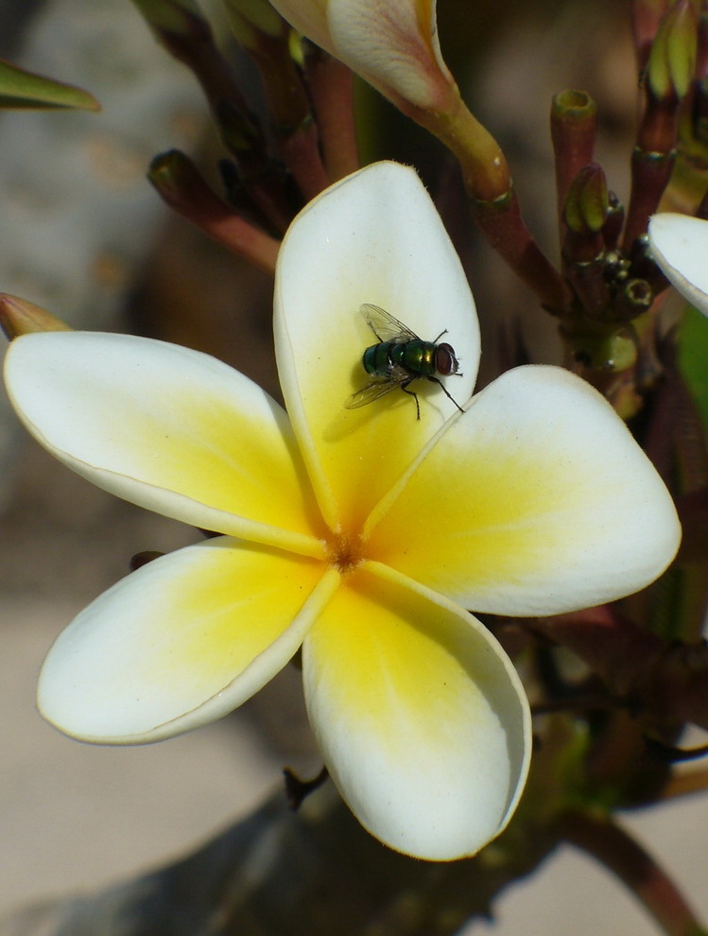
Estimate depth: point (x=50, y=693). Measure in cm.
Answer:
Around 13.2 cm.
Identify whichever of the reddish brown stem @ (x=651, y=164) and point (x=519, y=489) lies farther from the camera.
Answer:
It's the reddish brown stem @ (x=651, y=164).
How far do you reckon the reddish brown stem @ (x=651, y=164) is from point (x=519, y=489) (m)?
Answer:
About 0.044 m apart.
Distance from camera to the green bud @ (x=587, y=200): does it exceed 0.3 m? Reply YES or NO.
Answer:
NO
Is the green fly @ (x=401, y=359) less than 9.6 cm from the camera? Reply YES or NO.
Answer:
NO
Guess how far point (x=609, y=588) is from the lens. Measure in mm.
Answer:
Approximately 130 mm.
